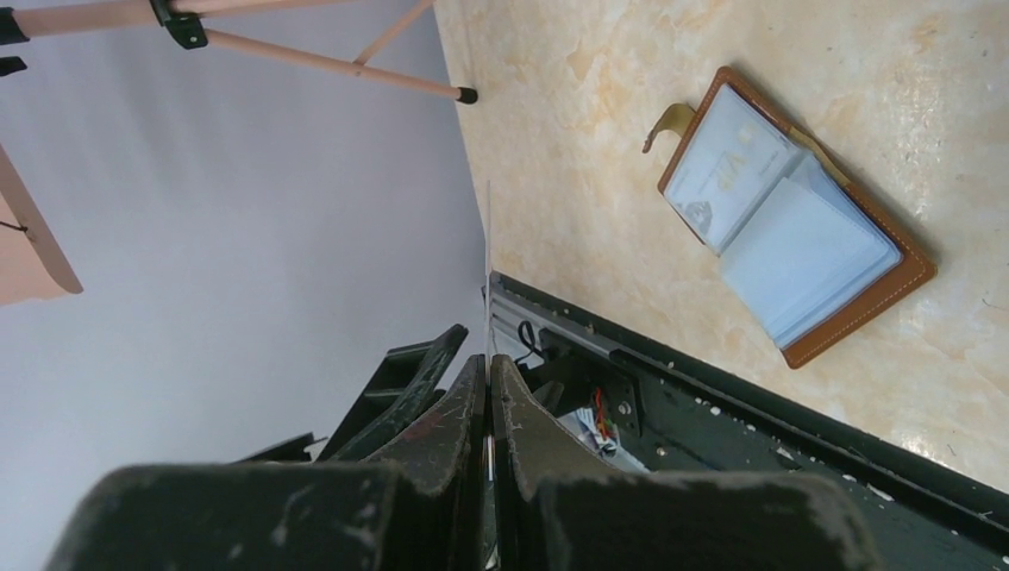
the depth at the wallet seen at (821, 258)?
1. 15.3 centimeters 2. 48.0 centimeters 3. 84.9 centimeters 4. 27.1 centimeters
4.
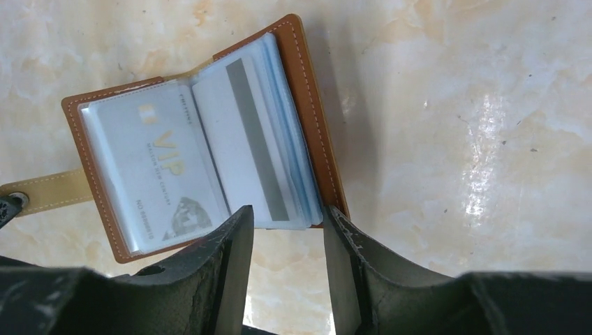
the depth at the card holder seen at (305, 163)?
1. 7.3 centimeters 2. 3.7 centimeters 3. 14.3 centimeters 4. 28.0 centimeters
3.
